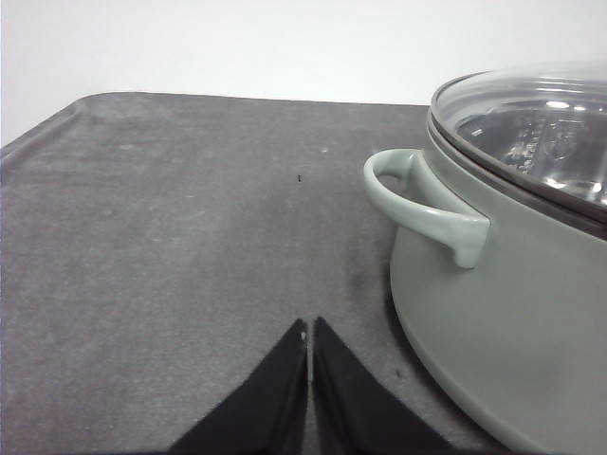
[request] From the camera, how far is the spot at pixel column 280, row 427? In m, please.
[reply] Looking through the camera, the spot at pixel column 280, row 427 is about 0.075 m away.
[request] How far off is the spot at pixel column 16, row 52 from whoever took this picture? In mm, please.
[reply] Looking through the camera, the spot at pixel column 16, row 52 is about 667 mm away.
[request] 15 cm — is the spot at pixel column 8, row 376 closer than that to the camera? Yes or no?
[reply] No.
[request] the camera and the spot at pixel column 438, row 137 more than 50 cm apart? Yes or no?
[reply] No.
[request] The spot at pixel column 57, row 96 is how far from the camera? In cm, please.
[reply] Relative to the camera, the spot at pixel column 57, row 96 sits at a depth of 70.8 cm.
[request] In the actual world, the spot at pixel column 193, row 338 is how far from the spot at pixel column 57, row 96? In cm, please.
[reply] The estimated distance from the spot at pixel column 57, row 96 to the spot at pixel column 193, row 338 is 62.0 cm.
